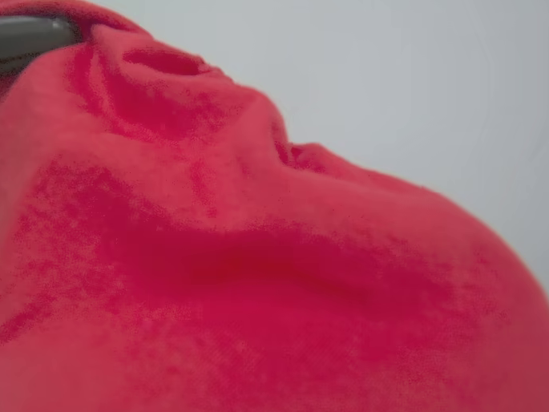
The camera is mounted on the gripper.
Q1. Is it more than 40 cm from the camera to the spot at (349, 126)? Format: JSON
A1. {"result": true}

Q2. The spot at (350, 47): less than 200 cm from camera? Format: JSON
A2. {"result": true}

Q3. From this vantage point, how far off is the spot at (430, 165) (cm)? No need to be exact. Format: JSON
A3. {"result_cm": 63}

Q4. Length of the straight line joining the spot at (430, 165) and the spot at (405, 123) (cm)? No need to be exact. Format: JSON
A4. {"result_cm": 7}

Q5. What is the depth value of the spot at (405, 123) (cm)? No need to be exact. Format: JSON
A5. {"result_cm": 62}

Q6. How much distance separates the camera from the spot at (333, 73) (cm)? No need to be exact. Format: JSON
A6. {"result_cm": 64}

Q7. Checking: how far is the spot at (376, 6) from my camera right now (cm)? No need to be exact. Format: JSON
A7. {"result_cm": 59}

